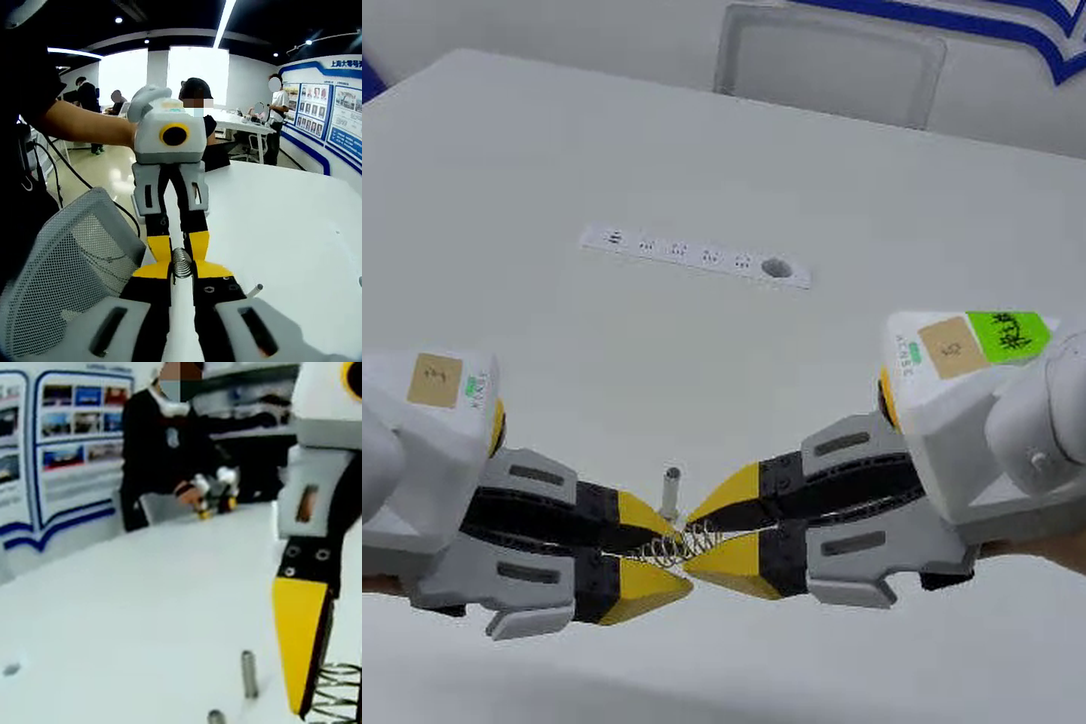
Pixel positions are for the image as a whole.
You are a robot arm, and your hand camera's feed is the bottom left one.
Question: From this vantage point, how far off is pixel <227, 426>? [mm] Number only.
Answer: 2484

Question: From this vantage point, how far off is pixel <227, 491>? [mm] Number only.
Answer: 1605

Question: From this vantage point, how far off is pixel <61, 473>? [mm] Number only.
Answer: 2363

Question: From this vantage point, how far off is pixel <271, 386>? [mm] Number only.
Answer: 2808

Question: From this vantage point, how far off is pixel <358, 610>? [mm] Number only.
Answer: 481

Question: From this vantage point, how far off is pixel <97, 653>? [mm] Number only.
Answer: 491

